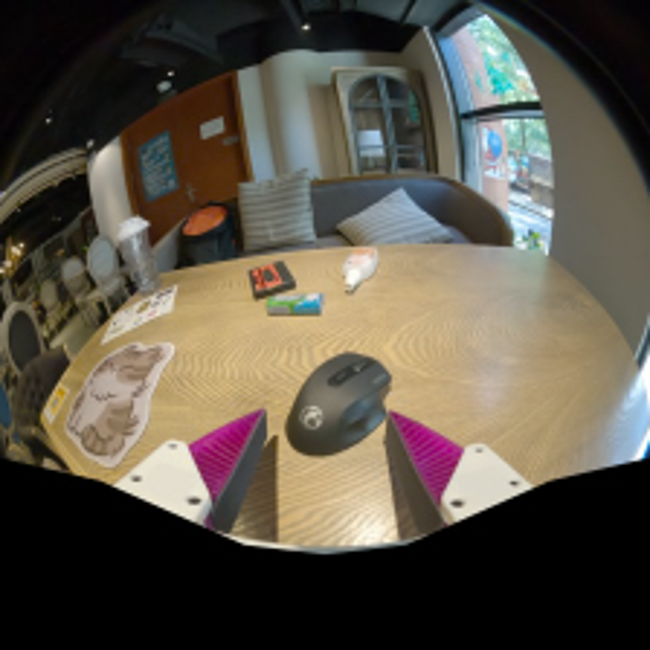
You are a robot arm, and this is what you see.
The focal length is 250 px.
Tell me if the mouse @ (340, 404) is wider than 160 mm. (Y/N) N
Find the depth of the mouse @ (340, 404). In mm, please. It's roughly 205 mm from the lens.
